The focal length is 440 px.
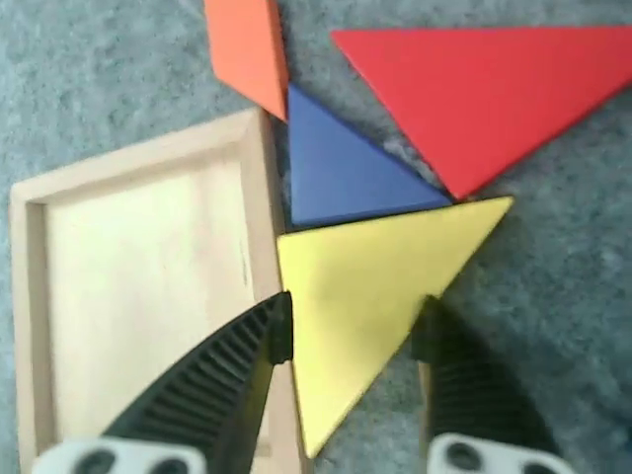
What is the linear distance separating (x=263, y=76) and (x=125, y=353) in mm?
113

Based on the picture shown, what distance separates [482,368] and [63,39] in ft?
0.712

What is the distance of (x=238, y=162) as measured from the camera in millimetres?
156

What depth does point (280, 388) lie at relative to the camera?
0.449ft

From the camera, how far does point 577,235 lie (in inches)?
4.65

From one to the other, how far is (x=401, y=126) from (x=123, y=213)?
114 millimetres

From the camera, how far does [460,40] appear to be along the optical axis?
12.5 centimetres

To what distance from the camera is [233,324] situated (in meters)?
0.109

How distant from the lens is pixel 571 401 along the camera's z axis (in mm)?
115

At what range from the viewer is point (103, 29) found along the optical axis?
191 millimetres

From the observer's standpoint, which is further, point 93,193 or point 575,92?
point 93,193

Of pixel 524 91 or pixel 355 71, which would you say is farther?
pixel 355 71

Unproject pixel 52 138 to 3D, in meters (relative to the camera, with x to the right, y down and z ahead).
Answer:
(-0.120, -0.043, 0.197)

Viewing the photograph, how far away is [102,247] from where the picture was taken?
178 millimetres

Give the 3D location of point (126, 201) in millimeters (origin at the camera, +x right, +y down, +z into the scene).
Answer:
(-78, -14, 175)

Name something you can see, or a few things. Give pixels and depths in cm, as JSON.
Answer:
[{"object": "large yellow triangle", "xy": [365, 277], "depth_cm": 13.1}, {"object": "red triangle", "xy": [484, 89], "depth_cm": 12.1}, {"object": "orange parallelogram", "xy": [249, 50], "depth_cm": 15.3}, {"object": "blue triangle", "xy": [341, 173], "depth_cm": 13.5}, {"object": "tray", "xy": [265, 189], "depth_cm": 14.5}]

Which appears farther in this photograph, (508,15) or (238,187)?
(238,187)

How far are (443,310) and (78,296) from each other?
0.144 meters
